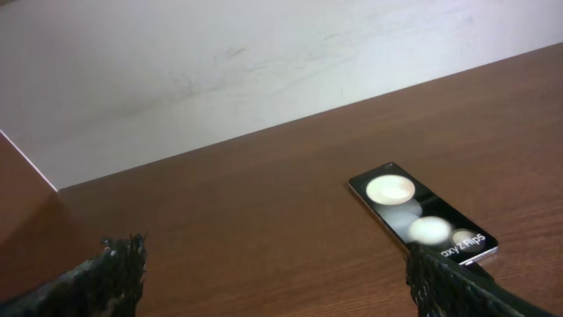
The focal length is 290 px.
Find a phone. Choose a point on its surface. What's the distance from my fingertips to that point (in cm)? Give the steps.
Where the fingertips would meet: at (279, 260), depth ~ 9.5 cm
Phone: at (423, 221), depth ~ 29.7 cm
Ahead = object depth - fingertip depth = 29.7 - 9.5 = 20.2 cm
Right of the fingertips ~ 14.9 cm
Down from the fingertips ~ 3.1 cm
Total distance = sqrt(ahead**2 + right**2 + down**2) = sqrt(20.2**2 + 14.9**2 + 3.1**2) = 25.3 cm
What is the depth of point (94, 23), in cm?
51.8
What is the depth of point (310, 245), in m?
0.319
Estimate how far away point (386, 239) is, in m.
0.297
